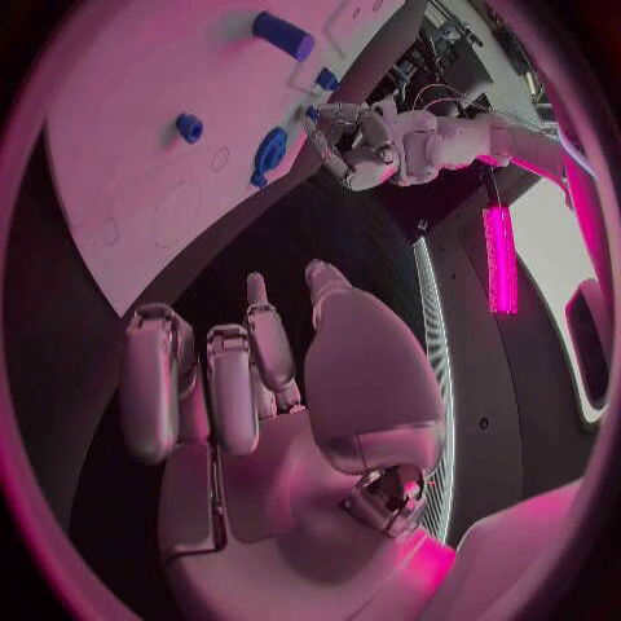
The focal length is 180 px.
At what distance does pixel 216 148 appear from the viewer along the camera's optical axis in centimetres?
12.5

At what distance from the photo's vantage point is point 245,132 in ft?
0.470

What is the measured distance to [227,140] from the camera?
129 mm

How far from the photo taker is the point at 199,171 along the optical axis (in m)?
0.126

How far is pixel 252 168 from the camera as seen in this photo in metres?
0.214

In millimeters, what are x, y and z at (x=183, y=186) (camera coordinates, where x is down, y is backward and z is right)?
(-89, -119, -112)

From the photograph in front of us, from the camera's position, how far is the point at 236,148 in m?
0.150

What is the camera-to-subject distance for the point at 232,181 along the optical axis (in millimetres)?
190

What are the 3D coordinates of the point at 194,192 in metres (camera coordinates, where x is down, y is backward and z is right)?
(-0.095, -0.139, -0.113)

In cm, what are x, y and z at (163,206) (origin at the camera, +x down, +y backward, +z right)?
(-7.1, -11.0, -12.4)

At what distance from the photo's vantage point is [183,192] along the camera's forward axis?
123mm

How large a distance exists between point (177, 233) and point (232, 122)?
0.107 meters

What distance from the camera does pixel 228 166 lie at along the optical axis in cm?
16.1

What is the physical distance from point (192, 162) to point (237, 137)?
0.189 feet
